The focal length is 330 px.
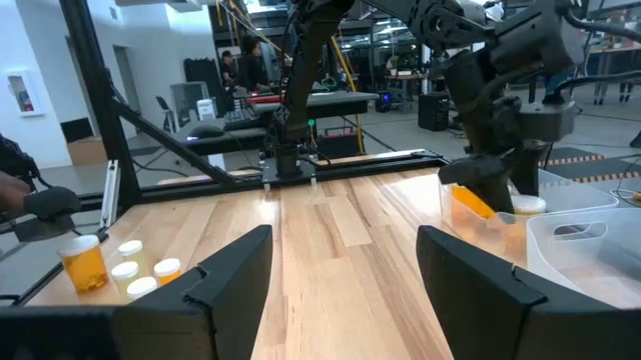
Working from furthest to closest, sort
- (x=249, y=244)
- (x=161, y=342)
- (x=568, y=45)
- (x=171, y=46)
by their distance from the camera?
(x=171, y=46)
(x=568, y=45)
(x=249, y=244)
(x=161, y=342)

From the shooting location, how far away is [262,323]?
34.7 cm

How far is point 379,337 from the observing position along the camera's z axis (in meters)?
0.32

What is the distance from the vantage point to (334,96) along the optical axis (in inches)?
53.70

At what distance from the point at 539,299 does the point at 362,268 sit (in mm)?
377

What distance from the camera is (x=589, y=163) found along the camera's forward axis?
117.94 inches

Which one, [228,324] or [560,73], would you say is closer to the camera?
[228,324]

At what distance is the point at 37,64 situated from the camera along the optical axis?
12.634 ft

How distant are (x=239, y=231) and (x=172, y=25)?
5022 millimetres

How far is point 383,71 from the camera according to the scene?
4.82 metres

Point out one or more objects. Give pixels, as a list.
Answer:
- small clear bin (463, 225)

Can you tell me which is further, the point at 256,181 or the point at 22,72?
the point at 22,72

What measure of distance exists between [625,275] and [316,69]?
54.8cm

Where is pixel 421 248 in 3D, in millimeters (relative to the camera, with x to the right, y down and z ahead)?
(33, 22, 103)

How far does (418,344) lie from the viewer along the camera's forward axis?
0.30m

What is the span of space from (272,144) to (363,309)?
0.47m

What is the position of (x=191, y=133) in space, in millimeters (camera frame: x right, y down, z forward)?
(-445, -167, 1121)

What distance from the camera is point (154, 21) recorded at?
4521 millimetres
